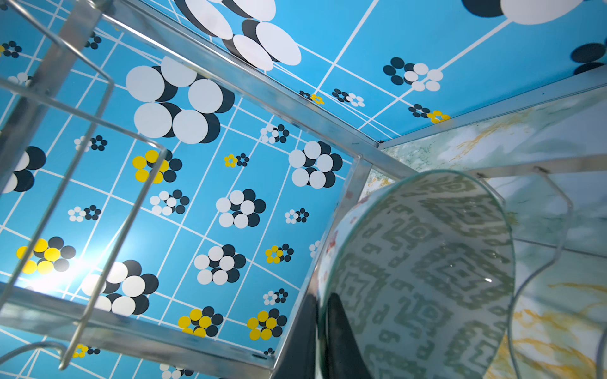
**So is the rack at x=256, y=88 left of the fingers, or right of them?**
To bring the tool in line with the rack, nudge it left.

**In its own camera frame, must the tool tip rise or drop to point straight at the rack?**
Judging by the wrist camera, the tool tip reaches alignment with the rack by moving up.

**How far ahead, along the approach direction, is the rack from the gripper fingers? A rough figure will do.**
Along where the gripper points, the separation between its tips and the rack is 8 cm.

